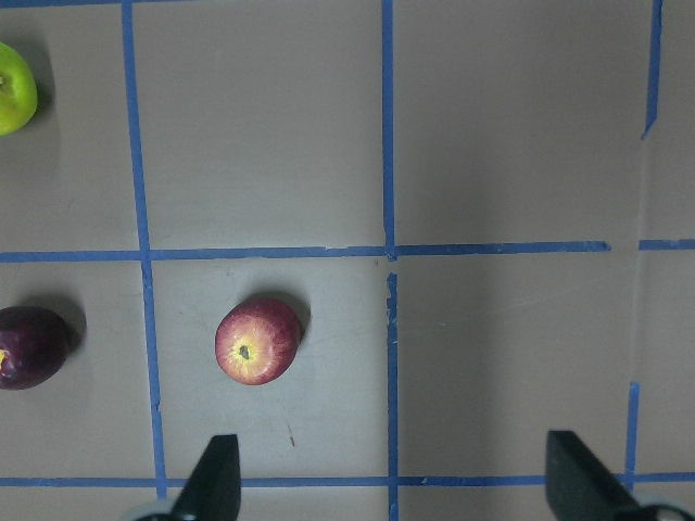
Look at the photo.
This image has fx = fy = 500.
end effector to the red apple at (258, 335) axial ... 273 millimetres.
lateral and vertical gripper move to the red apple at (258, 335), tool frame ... Left 94 millimetres; down 37 millimetres.
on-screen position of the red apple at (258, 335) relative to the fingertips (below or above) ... Above.
